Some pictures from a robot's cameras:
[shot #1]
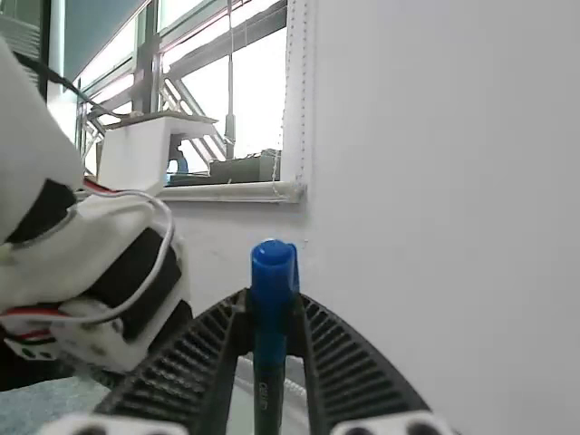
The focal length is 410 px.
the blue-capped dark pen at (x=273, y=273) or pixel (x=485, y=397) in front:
The blue-capped dark pen at (x=273, y=273)
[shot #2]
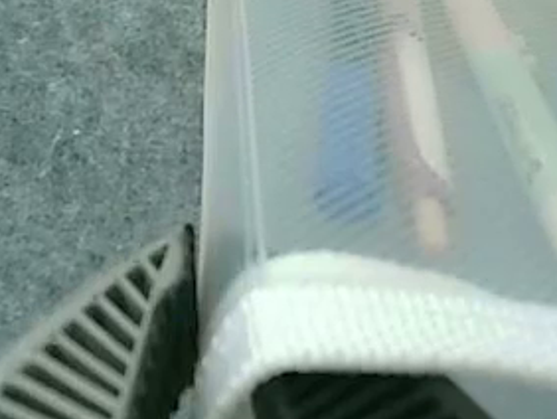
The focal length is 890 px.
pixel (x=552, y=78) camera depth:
238 mm
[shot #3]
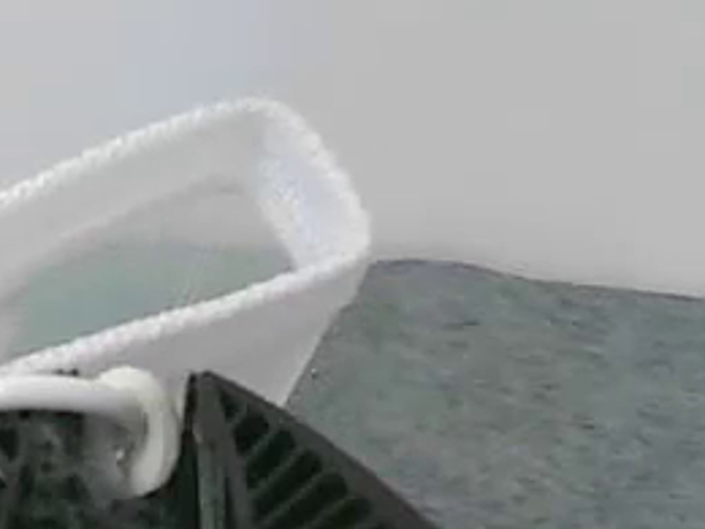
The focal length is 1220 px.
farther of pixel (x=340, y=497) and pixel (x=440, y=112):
Pixel (x=440, y=112)
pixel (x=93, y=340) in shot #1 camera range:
143 mm
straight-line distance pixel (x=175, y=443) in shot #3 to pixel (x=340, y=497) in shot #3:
24 mm
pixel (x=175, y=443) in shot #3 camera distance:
127 mm
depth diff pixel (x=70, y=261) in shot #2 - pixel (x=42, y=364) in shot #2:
130 mm
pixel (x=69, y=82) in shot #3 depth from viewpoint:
451 mm
